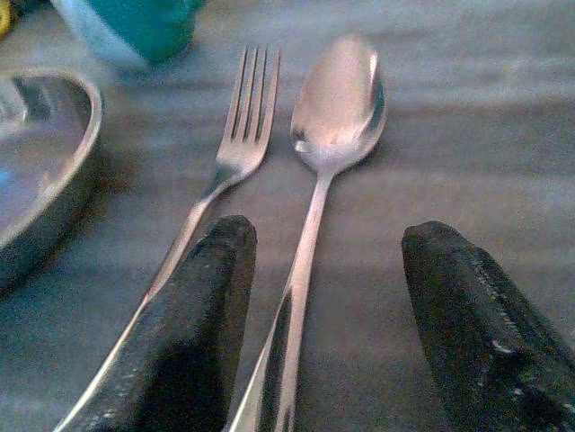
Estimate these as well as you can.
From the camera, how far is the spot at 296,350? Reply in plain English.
The camera sees the spot at 296,350 at a depth of 10.6 cm.

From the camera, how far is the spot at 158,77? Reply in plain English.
The camera sees the spot at 158,77 at a depth of 22.8 cm.

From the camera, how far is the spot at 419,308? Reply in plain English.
The camera sees the spot at 419,308 at a depth of 9.5 cm.

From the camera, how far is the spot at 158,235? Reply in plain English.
The camera sees the spot at 158,235 at a depth of 14.6 cm.

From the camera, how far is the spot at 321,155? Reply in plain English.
The camera sees the spot at 321,155 at a depth of 15.0 cm.

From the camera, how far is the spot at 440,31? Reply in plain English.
The camera sees the spot at 440,31 at a depth of 20.3 cm.

